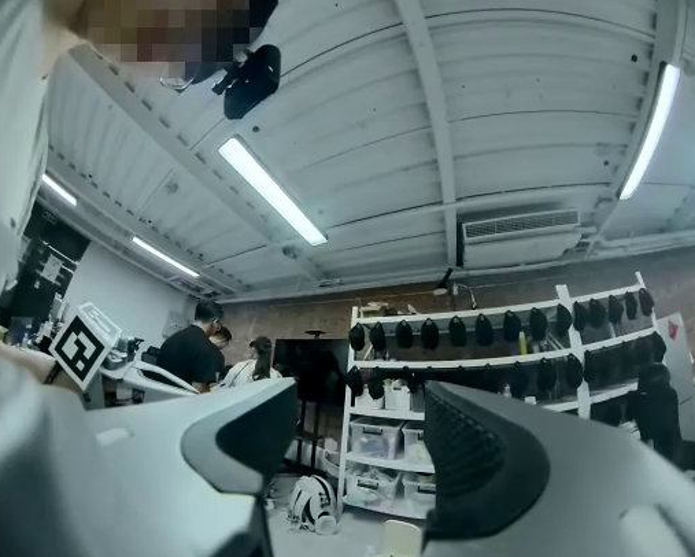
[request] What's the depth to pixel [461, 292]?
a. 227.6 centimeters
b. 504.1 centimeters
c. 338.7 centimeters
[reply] a. 227.6 centimeters
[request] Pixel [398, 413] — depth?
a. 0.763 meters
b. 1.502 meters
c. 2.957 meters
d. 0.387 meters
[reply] b. 1.502 meters
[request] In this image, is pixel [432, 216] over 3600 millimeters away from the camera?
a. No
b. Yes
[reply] a. No
